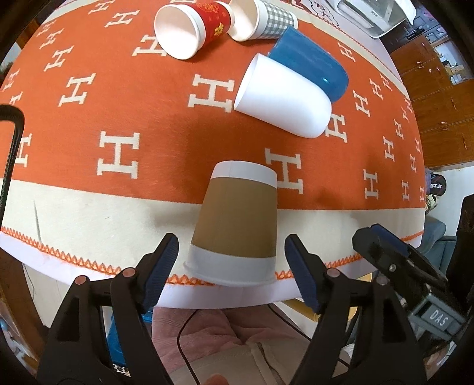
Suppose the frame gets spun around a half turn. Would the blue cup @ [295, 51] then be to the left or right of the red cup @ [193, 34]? left
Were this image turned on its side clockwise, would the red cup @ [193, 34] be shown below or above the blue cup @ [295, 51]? above
